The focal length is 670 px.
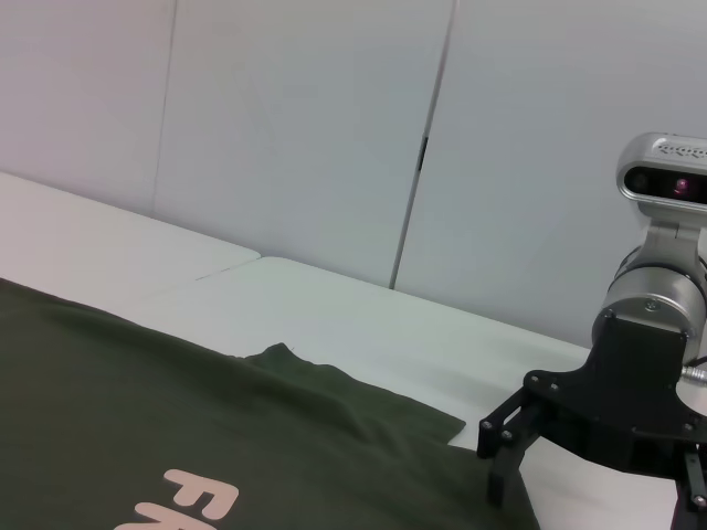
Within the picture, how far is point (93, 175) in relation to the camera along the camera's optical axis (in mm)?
1029

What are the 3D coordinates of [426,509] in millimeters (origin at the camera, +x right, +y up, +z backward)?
(50, -148, -416)

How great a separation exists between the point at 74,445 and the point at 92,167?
0.700m

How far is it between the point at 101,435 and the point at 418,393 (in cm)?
27.1

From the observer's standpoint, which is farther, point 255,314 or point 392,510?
point 255,314

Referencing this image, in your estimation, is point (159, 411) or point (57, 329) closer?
point (159, 411)

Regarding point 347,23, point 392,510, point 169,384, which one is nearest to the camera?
point 392,510

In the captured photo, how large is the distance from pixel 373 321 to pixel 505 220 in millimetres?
218

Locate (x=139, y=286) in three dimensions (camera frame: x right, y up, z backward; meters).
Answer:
(-0.219, -0.019, -0.718)

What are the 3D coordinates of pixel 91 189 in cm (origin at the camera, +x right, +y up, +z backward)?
(-38.9, 12.2, -103.6)

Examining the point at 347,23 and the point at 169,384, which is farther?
the point at 347,23

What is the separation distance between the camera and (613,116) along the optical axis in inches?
30.15

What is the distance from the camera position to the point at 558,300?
2.719ft

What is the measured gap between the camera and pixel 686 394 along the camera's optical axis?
0.717m

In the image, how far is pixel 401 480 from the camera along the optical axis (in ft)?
1.447

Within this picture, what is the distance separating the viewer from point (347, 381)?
1.887ft

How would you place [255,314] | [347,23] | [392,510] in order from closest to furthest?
[392,510]
[255,314]
[347,23]

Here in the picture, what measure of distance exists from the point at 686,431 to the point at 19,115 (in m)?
1.025

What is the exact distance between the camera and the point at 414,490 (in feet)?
1.423

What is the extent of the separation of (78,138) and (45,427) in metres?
0.699

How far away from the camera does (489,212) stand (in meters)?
0.836

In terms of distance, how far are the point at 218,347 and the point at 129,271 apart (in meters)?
0.212

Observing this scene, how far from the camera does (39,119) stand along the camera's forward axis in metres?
1.039
